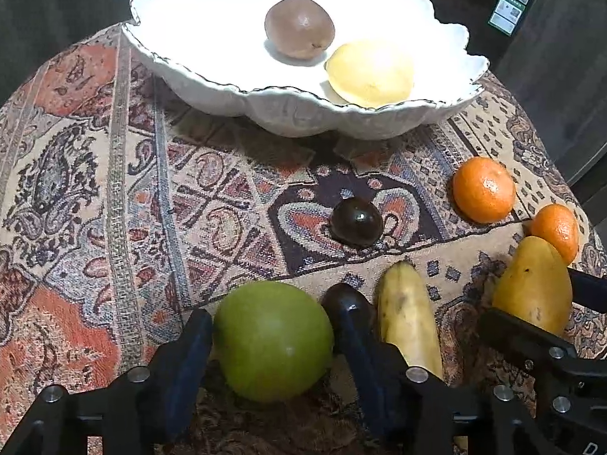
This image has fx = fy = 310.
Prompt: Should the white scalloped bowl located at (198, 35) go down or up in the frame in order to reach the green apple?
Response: Down

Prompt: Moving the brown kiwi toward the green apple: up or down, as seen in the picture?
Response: Down

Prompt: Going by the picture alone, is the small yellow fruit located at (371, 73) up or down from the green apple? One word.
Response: Up

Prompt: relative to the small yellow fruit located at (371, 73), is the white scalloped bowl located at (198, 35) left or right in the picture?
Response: Left

